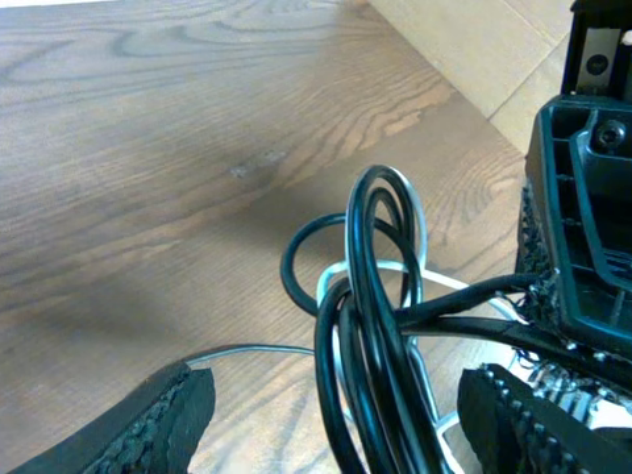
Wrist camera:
what depth is the spot at pixel (225, 436) at
Answer in a sentence.
=> It's about 13.9 inches away.
what depth is the spot at pixel (253, 134) at
Answer in a sentence.
=> It's about 21.4 inches away.
what depth is the spot at pixel (548, 159) at
Answer in a sentence.
=> It's about 4.2 inches away.
what depth is the spot at pixel (127, 233) at
Answer in a sentence.
=> It's about 16.2 inches away.
what depth is the spot at pixel (531, 225) at
Answer in a sentence.
=> It's about 4.4 inches away.
what depth is the spot at pixel (248, 26) at
Answer in a sentence.
=> It's about 26.0 inches away.
